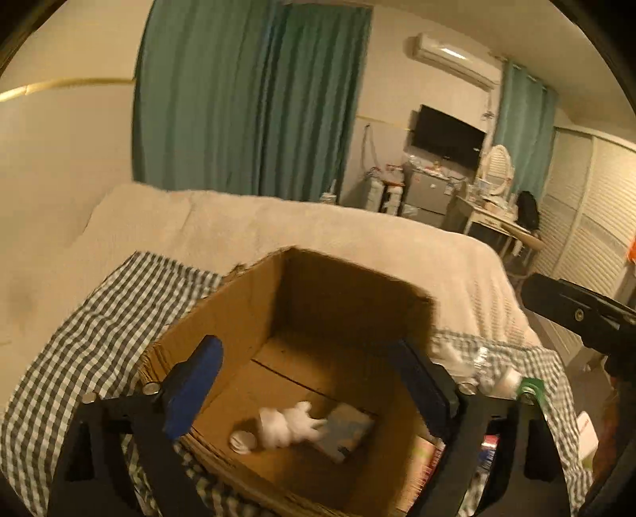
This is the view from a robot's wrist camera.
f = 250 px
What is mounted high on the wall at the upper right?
An air conditioner
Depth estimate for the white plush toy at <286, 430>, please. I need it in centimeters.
Around 22.2 centimeters.
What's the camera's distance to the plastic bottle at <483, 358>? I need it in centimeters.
36.8 centimeters.
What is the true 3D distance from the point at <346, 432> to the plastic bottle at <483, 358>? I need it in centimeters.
That's roughly 32.6 centimeters.
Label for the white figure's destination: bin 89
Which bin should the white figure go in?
Bin 89
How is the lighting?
The room is fairly dim, with soft indoor light and shadows inside the box.
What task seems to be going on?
Packing or unpacking small items with a box
